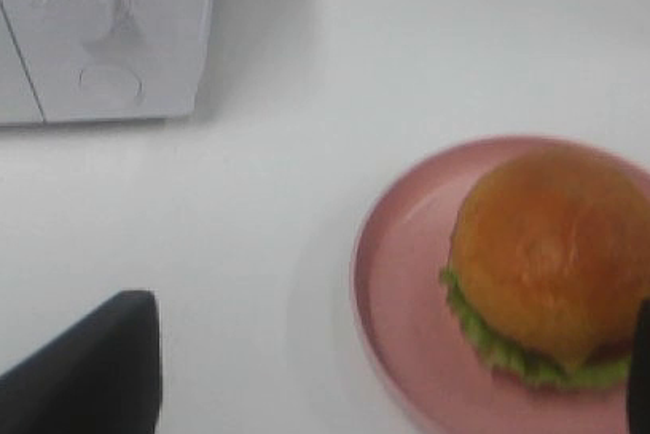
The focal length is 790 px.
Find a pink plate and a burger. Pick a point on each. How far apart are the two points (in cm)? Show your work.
Pink plate: pixel (402, 270), depth ≈ 42.6 cm
Burger: pixel (561, 259), depth ≈ 32.5 cm
Gap across the image ≈ 6.8 cm
Depth gap = 42.6 − 32.5 = 10.1 cm
Total distance = √(gap across the image² + depth gap²) = √(6.8² + 10.1²) = 12.2 cm
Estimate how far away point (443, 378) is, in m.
0.39
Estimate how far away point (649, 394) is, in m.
0.11
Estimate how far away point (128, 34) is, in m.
0.47
